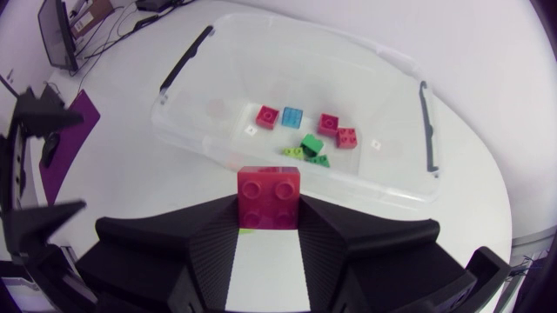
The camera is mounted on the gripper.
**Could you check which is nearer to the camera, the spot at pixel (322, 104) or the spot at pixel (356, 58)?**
The spot at pixel (356, 58)

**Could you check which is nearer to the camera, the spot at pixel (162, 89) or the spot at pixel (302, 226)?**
The spot at pixel (302, 226)

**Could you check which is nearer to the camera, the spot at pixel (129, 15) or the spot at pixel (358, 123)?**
The spot at pixel (358, 123)

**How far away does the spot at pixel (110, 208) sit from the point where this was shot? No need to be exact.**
288 mm

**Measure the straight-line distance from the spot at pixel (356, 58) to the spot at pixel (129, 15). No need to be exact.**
1050 mm

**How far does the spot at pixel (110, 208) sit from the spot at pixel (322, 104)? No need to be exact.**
453 mm

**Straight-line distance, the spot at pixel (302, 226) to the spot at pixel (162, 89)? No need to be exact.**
171 mm

